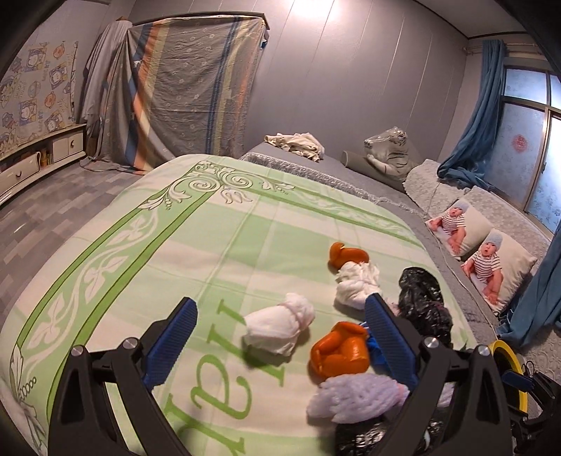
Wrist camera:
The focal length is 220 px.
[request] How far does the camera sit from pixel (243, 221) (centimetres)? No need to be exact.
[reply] 35 cm, roughly.
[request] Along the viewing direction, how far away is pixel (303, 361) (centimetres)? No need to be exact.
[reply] About 18 cm from the camera.
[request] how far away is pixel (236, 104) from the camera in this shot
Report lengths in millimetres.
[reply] Somewhere near 1515 mm.
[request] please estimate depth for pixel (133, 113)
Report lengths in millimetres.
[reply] 1469 mm.
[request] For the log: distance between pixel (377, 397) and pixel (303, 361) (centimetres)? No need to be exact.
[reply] My estimate is 8 cm.
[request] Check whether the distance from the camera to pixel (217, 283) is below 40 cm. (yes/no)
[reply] Yes.
